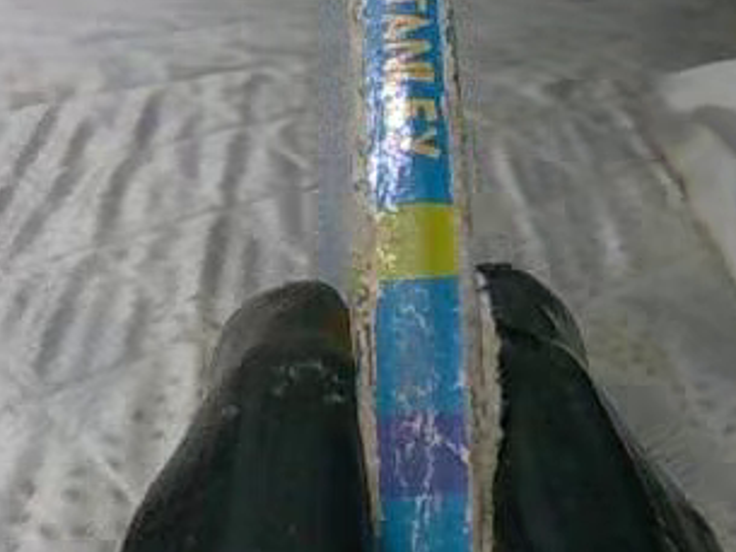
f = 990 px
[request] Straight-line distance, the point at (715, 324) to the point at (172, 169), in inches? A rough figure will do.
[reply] It's about 14 in.
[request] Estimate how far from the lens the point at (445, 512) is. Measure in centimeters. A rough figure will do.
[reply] Its depth is about 7 cm.
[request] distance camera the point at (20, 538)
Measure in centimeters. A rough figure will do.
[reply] 39 cm.
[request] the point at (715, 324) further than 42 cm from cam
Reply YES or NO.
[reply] YES.
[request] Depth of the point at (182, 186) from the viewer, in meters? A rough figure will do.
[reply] Depth: 0.65 m.
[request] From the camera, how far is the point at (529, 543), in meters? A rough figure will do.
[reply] It's about 0.06 m away.
